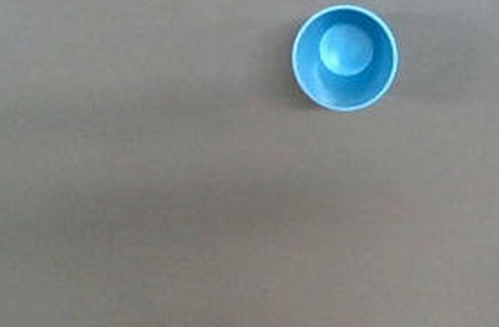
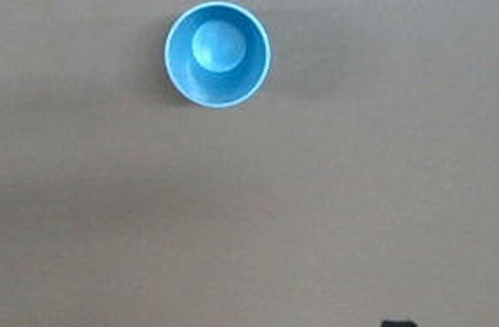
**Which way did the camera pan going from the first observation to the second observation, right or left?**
right

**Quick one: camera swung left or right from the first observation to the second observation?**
right

